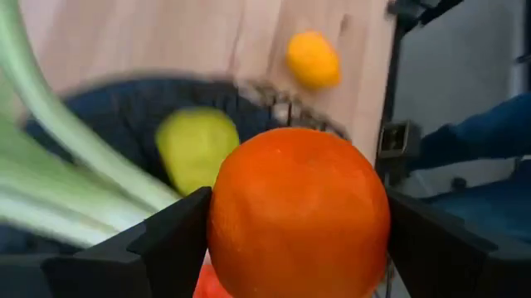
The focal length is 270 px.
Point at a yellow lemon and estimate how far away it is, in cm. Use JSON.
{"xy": [312, 57], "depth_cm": 31.6}
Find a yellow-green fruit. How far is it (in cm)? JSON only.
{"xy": [197, 139], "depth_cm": 21.1}
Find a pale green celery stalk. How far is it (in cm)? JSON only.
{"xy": [58, 223], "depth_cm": 16.5}
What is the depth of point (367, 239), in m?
0.081
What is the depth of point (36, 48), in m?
0.271
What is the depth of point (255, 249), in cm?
7.9
